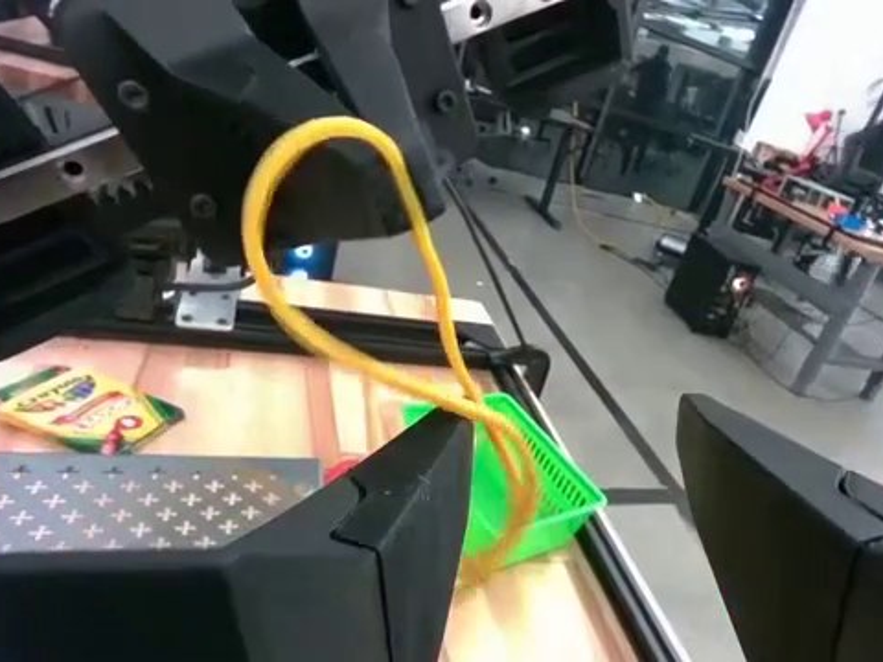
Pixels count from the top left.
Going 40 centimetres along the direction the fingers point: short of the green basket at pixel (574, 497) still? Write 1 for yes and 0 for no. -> 0
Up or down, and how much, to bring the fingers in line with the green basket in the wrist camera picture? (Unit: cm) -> Down: 24.8 centimetres
